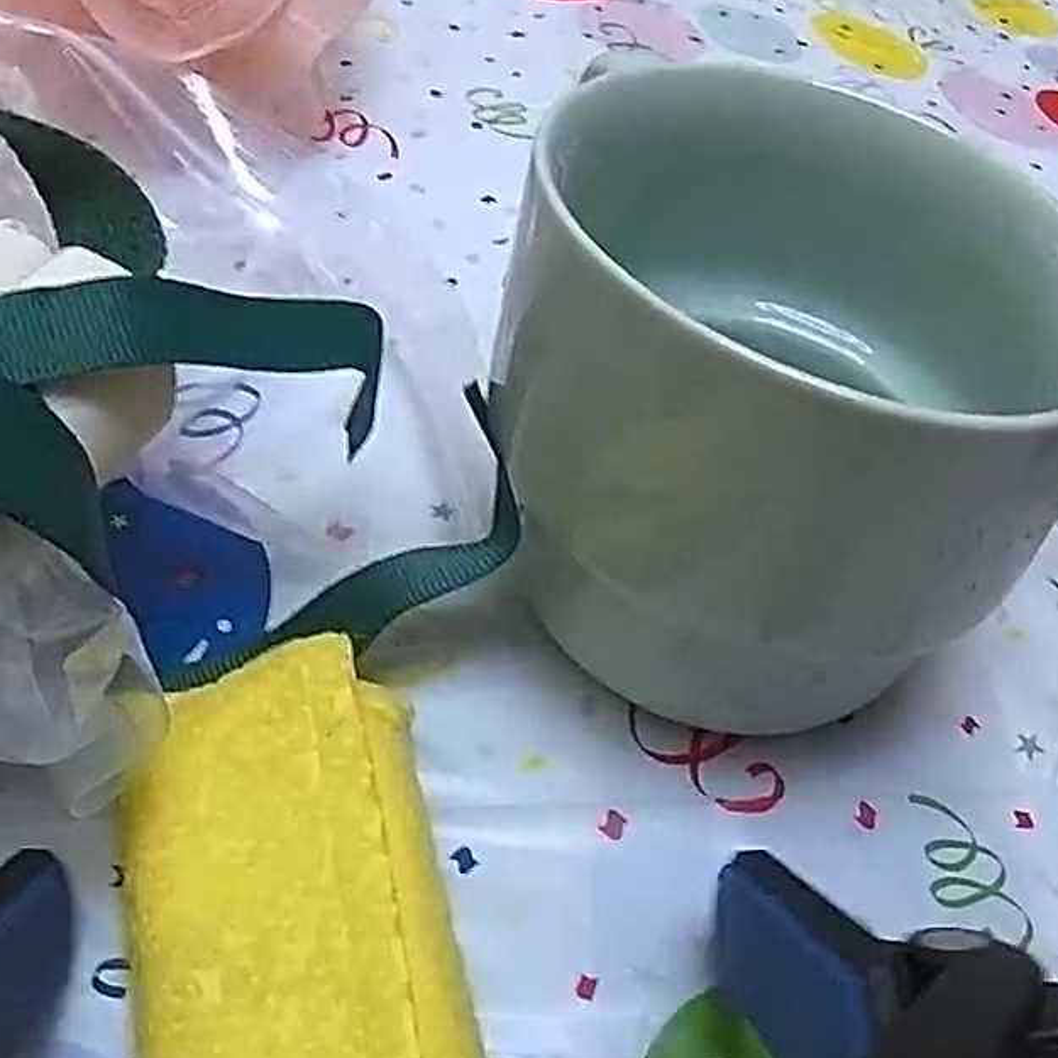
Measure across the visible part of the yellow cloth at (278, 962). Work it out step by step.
Real span ≈ 3.8 cm
Opposite edges: (135, 996), (450, 922)
Apparent span = √((450 − 135)² + (996 − 922)²) = 324 px
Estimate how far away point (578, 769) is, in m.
0.18
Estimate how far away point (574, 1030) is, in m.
0.15
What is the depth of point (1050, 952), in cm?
16.5
